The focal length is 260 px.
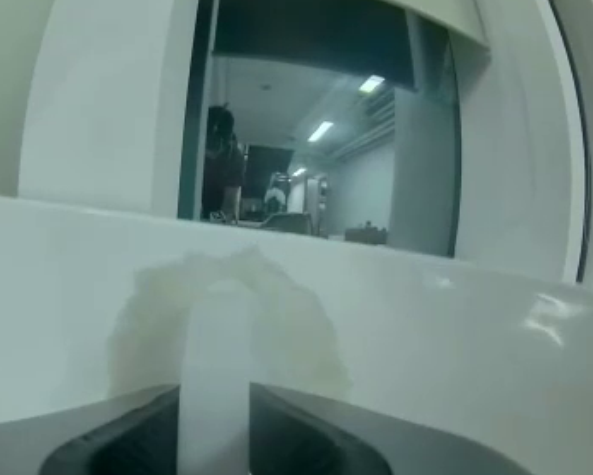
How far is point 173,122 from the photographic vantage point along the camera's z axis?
34.6cm

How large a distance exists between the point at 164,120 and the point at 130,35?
5.58 inches

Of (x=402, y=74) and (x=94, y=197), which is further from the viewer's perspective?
(x=402, y=74)

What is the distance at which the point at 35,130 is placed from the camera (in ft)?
0.77

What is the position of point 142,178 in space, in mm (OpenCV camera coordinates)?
(-191, -79, 287)

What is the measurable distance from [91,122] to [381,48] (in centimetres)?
108.9

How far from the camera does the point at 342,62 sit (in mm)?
896

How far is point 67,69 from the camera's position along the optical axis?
24.1 cm

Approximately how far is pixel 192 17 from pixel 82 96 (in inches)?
9.53

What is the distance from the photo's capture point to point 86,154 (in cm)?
26.1

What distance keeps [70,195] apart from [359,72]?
102.7cm

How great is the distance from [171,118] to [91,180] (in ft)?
0.49

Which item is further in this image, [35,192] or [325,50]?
[325,50]

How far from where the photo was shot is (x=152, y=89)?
0.28m

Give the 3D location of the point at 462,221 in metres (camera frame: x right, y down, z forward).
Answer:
(0.567, -0.059, 0.855)

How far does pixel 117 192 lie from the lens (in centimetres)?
27.7

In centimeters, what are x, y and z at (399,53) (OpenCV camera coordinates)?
(44.7, -73.9, 95.4)

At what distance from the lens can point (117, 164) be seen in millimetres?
275

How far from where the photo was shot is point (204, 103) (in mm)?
769

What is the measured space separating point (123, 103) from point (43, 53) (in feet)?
0.59
